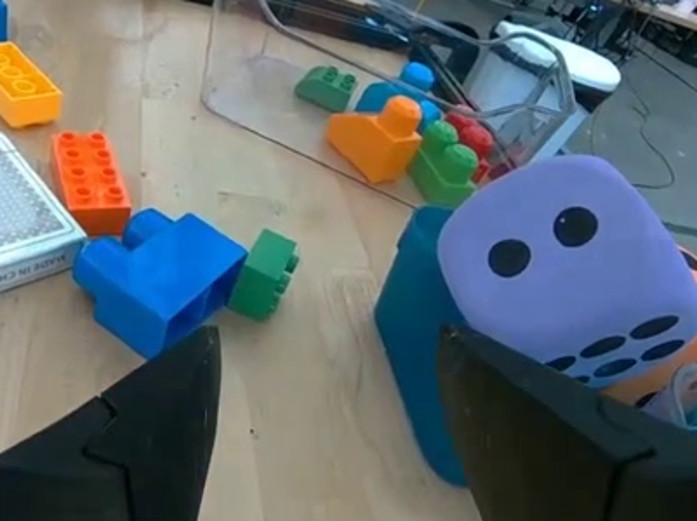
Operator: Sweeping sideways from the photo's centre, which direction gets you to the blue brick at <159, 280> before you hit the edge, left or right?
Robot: left
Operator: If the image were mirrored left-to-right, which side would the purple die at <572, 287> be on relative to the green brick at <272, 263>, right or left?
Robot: left
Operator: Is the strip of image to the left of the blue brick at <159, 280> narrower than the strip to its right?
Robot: yes
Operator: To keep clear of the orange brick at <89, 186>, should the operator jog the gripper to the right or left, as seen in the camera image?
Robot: right
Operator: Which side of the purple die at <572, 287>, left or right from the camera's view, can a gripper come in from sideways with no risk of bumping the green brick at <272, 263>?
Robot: right
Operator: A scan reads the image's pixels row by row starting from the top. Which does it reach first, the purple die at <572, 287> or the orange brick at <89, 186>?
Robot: the orange brick
